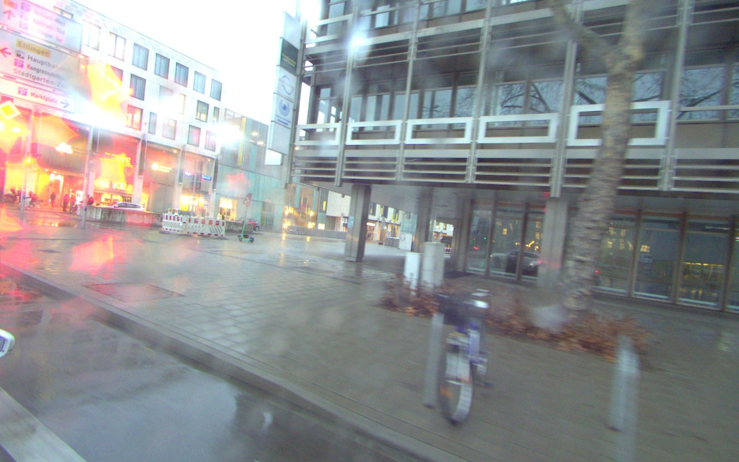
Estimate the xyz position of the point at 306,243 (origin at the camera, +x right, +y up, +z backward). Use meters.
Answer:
(-5.17, -0.19, -30.40)

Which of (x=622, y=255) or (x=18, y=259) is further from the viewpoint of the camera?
(x=622, y=255)

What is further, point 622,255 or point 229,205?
point 622,255

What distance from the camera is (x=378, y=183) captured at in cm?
1478

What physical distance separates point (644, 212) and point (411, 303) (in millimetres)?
10478

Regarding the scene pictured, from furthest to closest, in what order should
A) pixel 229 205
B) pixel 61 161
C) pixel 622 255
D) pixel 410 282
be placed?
pixel 61 161, pixel 622 255, pixel 229 205, pixel 410 282

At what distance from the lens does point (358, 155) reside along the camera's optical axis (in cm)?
1405

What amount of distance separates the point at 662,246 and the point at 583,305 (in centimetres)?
2612

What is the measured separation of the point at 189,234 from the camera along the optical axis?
20.8 m

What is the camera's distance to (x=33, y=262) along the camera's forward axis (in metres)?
7.95

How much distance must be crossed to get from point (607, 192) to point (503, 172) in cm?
575

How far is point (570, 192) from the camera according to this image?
11.6m

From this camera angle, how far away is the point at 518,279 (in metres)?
15.1

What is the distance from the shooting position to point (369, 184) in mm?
15078

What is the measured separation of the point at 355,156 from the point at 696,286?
23978 mm

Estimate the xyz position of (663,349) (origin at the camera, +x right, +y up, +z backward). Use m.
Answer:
(5.21, -1.85, -6.75)

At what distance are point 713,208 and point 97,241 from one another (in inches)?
790

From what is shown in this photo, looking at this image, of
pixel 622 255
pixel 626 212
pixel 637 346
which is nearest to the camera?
pixel 637 346

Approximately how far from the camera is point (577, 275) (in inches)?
274

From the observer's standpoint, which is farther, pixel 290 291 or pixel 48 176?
pixel 48 176

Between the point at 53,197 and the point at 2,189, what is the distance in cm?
520

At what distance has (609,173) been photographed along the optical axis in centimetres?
671

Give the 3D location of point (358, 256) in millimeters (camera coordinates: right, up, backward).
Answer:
(-529, -585, -15683)
